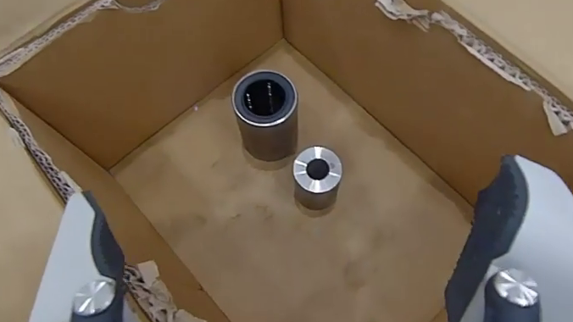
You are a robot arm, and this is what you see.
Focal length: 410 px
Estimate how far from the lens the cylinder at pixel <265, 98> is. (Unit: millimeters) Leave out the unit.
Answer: 334
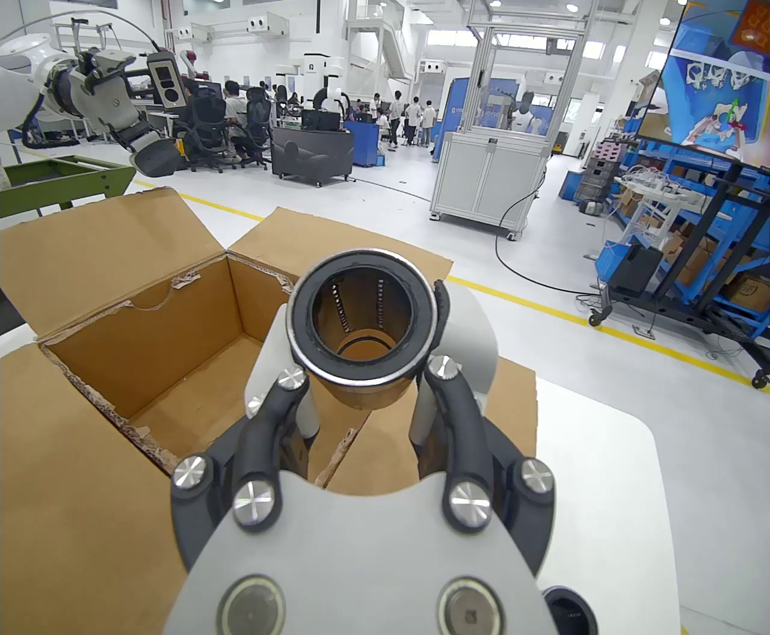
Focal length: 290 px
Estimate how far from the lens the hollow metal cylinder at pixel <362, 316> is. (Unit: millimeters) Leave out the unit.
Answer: 122
